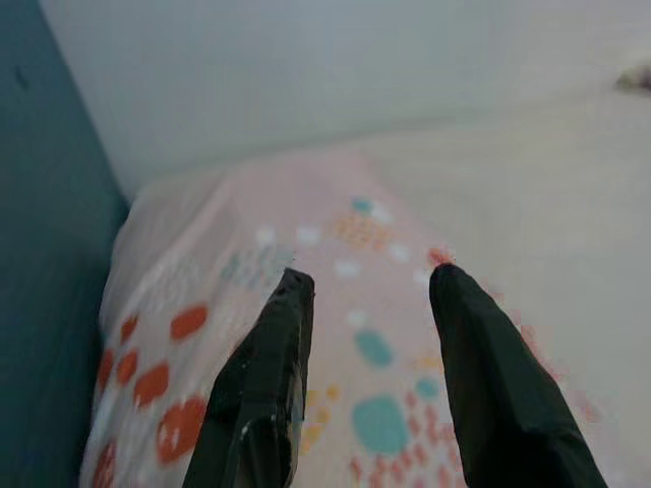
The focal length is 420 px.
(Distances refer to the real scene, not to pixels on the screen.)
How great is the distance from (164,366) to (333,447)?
0.125m

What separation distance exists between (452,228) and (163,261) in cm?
41.0

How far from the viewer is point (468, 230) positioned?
1.957 feet

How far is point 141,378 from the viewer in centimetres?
25.9

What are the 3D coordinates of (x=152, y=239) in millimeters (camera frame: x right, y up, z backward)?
(-172, 5, -397)

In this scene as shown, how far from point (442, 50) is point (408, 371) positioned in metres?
0.842

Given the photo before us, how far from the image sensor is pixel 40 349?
35.7 cm

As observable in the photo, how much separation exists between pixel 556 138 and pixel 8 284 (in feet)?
3.035

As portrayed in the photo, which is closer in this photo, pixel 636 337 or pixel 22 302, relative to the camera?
pixel 22 302

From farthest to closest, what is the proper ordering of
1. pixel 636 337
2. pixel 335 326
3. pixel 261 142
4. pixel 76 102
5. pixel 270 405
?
pixel 261 142, pixel 76 102, pixel 636 337, pixel 335 326, pixel 270 405

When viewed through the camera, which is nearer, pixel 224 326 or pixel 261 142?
pixel 224 326

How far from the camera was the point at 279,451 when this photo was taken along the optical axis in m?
0.065

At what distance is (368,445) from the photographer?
196 millimetres

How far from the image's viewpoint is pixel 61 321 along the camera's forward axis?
40.7 cm

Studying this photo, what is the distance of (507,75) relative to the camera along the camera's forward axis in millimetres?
962

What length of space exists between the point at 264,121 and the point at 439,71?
1.314ft

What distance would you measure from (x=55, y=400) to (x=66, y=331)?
75 millimetres

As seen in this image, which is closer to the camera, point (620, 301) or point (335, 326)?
point (335, 326)

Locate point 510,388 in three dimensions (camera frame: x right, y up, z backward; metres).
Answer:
(0.028, -0.022, -0.064)

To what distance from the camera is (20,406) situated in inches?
12.34

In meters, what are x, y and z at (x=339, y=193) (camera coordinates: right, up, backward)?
(0.008, 0.051, -0.409)

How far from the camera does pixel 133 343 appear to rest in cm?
28.8

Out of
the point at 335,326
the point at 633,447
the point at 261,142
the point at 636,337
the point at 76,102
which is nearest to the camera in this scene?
the point at 335,326
